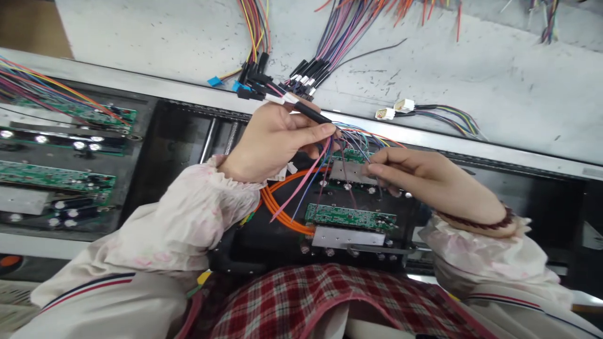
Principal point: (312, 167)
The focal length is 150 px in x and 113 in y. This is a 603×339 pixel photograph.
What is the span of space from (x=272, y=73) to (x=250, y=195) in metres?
0.280

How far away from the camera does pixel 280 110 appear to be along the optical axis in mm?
140

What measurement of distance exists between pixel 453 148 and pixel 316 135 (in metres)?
0.287

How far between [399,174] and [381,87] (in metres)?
0.245

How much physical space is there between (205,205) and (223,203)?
0.016 meters

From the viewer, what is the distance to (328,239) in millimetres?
223

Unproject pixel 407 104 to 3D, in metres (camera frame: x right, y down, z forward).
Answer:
(0.169, -0.150, 0.263)

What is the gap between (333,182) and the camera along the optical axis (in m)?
0.254

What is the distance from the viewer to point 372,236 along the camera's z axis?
0.762ft

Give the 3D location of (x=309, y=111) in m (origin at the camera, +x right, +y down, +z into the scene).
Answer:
(-0.004, -0.073, 0.143)

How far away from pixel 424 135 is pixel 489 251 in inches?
9.04

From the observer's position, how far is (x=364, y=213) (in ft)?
0.855

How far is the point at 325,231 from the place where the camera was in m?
0.224

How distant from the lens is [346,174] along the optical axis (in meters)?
0.225

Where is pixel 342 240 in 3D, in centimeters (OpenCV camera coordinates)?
(4.5, 14.6, 22.5)

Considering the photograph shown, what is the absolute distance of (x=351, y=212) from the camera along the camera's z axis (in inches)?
10.20

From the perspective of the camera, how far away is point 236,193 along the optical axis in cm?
14.5
